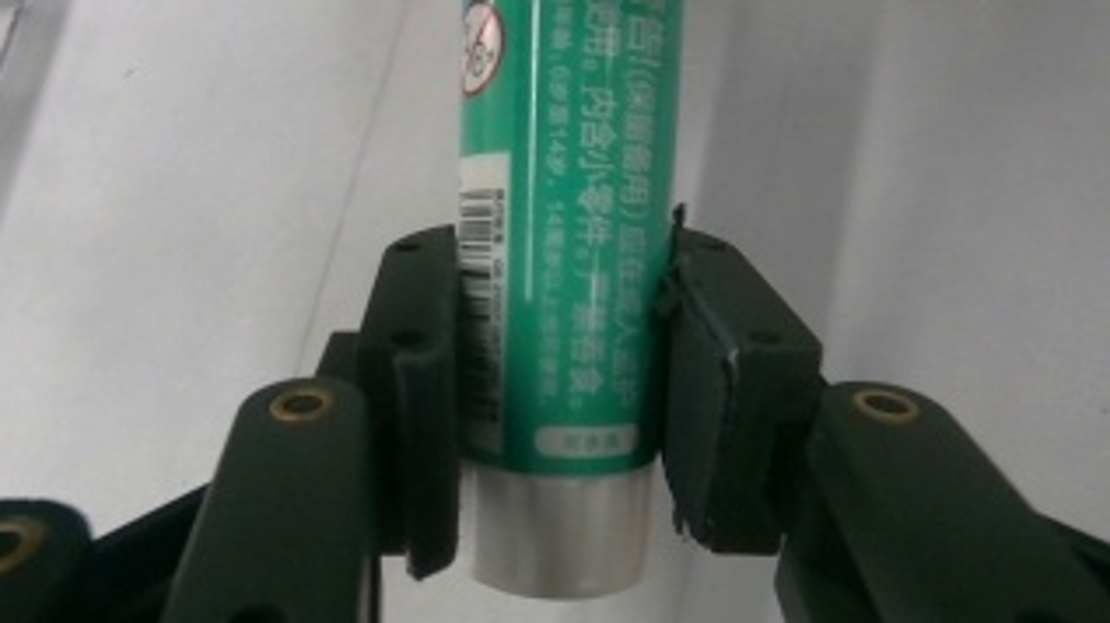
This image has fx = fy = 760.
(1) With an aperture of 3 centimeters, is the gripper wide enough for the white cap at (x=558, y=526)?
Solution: yes
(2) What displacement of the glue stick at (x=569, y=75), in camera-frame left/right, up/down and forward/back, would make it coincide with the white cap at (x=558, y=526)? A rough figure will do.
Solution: 0 centimeters to the left, 5 centimeters down and 1 centimeter forward
